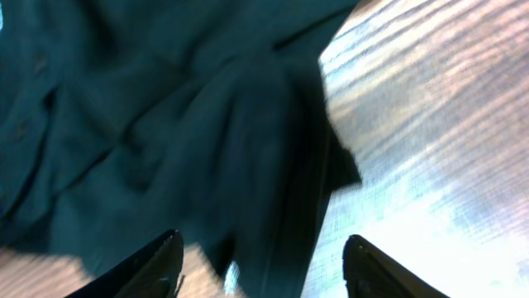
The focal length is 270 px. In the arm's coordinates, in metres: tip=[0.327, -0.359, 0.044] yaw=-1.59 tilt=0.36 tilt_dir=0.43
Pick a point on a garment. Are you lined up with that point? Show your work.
Garment: pixel (168, 135)
Going straight down, the gripper lands at: (278, 203)
Gap right in the image ≈ -0.059 m
Gap up in the image ≈ 0.035 m
Image right, in the arm's axes = (cos(yaw), sin(yaw)) = (cos(-1.59), sin(-1.59)) = (-0.019, -1.000)
Image up, in the arm's axes = (-sin(yaw), cos(yaw)) = (1.000, -0.019)
Move = gap right × image right + gap up × image up = -0.059 × (-0.019, -1.000) + 0.035 × (1.000, -0.019) = (0.036, 0.058) m
Target = tip + move = (0.327, -0.359) + (0.036, 0.058) = (0.363, -0.301) m
Distance to move = √(0.036² + 0.058²) = 0.068 m
Lined up (within 0.02 m)? 0.068 ≥ 0.02, so no
